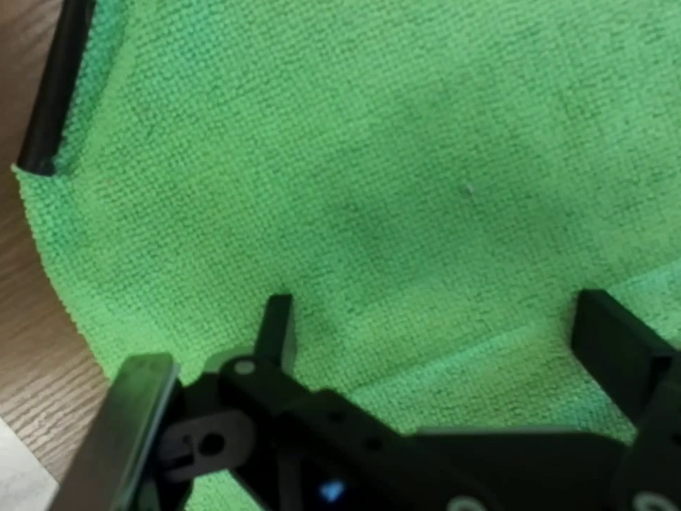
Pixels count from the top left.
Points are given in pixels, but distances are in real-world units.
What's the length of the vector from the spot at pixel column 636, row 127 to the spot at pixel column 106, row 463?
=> Just about 154mm.
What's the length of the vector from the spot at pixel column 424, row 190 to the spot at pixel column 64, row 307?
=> Just about 117mm.
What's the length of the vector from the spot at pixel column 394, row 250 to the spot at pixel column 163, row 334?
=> Just about 77mm.
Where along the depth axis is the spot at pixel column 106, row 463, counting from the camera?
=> 86mm, roughly.
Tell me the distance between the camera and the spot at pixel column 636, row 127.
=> 147mm, roughly.
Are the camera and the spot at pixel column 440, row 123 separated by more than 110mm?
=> yep
